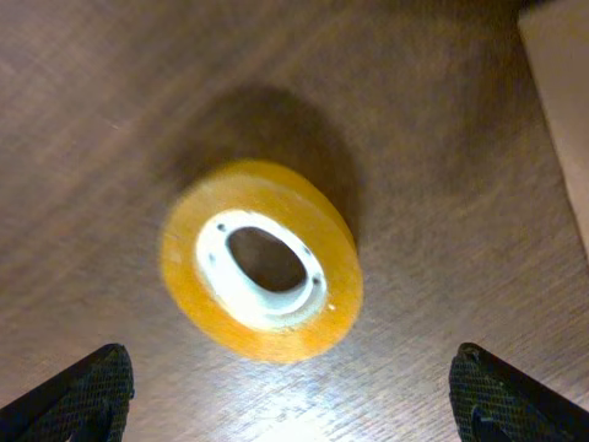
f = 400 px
<question>Find the distance between the yellow tape roll near column 261, row 259 and the camera.</question>
<answer>About 12.8 cm</answer>
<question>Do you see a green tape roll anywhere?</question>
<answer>No</answer>
